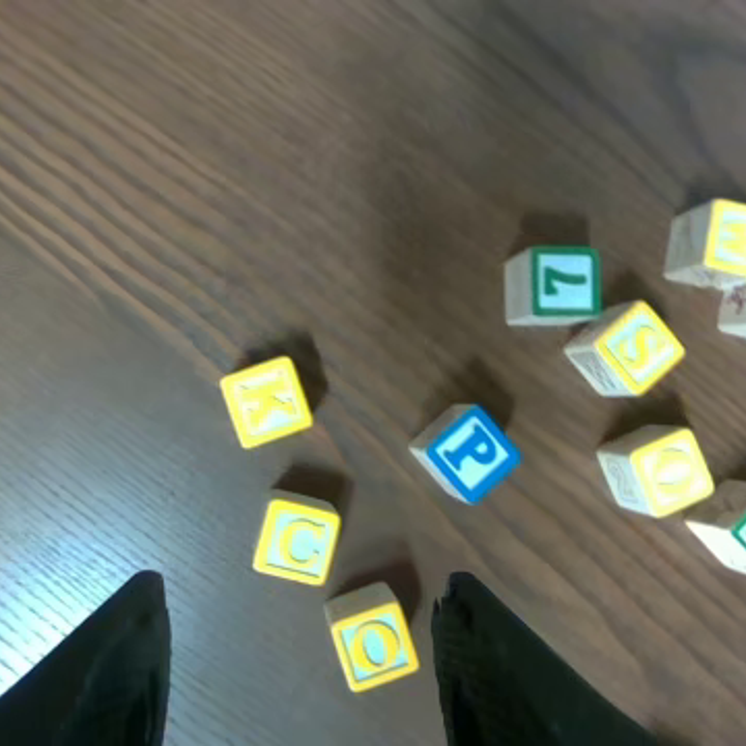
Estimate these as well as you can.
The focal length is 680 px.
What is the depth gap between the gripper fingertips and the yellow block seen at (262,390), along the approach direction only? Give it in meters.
0.170 meters
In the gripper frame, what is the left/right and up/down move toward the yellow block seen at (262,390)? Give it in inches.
left by 0.5 inches; down by 2.1 inches
